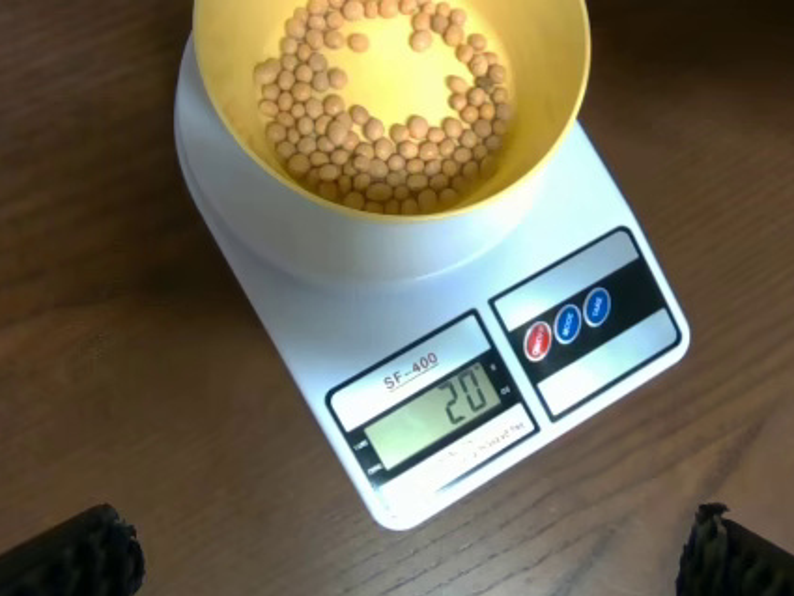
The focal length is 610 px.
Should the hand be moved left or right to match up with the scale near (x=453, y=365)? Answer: right
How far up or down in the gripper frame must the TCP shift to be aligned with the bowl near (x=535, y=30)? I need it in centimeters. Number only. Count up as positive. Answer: 7.5
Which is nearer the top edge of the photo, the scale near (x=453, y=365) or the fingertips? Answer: the scale near (x=453, y=365)
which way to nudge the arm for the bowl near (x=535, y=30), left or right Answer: right
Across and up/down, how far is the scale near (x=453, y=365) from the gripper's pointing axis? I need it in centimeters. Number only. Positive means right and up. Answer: [1.4, -4.1]
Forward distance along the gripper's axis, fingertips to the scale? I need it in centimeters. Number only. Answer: 13.5
